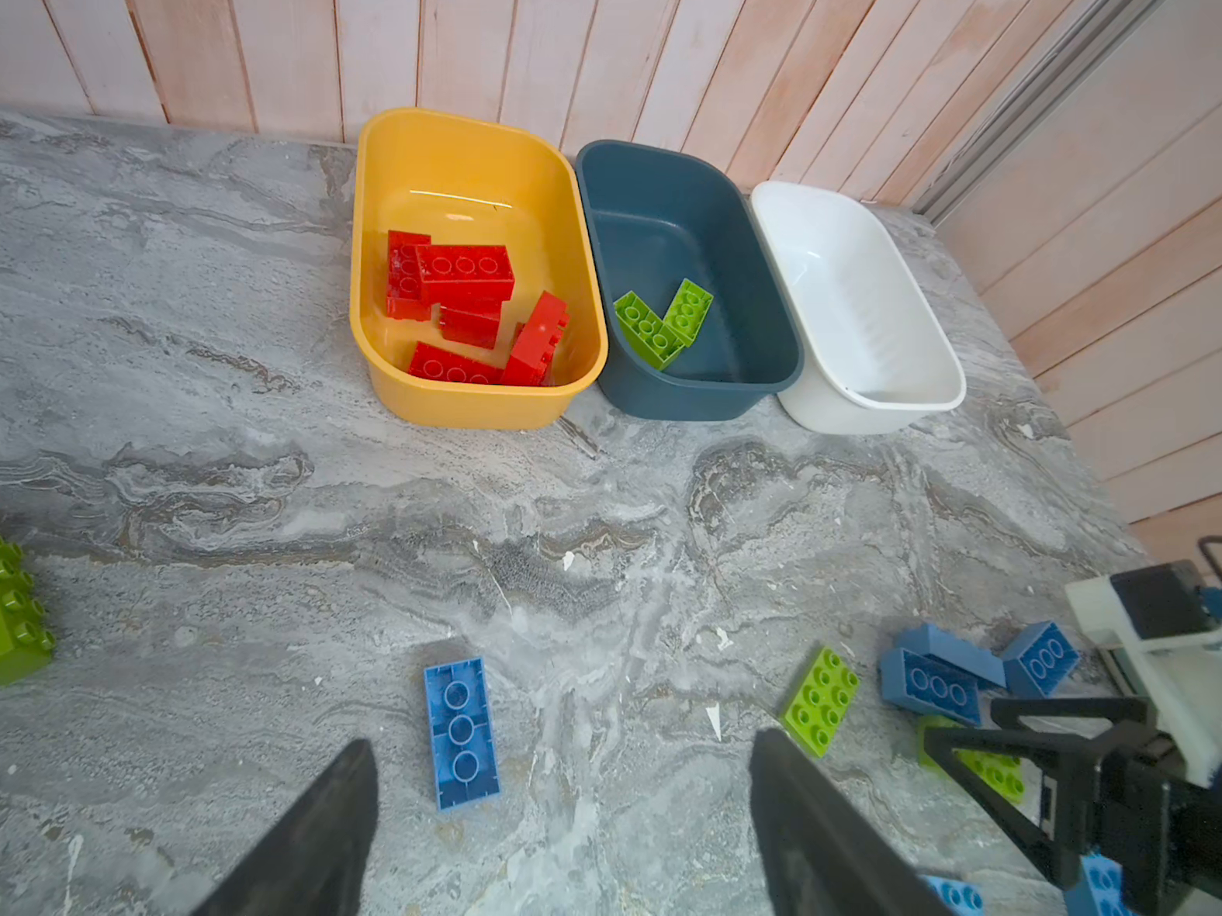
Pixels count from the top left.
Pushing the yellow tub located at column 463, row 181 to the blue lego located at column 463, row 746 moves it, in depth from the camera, closer
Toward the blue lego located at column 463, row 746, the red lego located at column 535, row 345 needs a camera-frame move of 1 inch left, 8 inches down and 3 inches back.
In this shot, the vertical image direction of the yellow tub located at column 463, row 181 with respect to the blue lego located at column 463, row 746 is up.
